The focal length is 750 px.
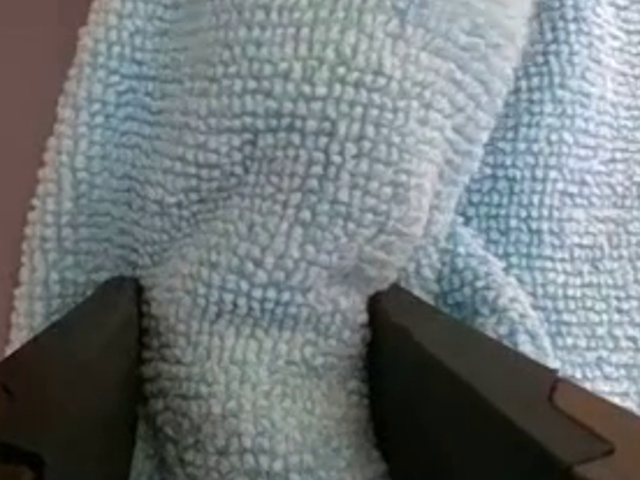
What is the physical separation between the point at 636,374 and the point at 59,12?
10.9cm

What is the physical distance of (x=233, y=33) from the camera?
100 mm

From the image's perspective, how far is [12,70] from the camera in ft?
0.375

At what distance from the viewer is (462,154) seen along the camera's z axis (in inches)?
4.58

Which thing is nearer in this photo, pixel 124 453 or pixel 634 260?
pixel 124 453

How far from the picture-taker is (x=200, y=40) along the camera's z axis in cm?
10.1

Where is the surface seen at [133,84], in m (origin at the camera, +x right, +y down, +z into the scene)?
(-0.026, -0.022, 0.100)

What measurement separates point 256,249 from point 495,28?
5.2cm

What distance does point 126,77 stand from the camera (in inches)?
3.93

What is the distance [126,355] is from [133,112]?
0.034 meters

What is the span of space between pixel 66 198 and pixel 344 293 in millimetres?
39

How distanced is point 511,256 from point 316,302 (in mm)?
43

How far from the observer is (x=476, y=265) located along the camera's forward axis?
12.2 centimetres

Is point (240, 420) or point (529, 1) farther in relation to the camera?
point (529, 1)

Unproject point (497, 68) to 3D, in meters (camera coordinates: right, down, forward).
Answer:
(0.026, -0.026, 0.119)

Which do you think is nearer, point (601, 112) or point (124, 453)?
point (124, 453)

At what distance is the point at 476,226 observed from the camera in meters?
0.127

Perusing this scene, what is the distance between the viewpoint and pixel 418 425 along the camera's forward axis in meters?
0.092

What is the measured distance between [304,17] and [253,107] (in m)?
0.015

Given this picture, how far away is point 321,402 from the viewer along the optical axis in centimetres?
9.6

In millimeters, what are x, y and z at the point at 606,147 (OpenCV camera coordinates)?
(48, -16, 140)
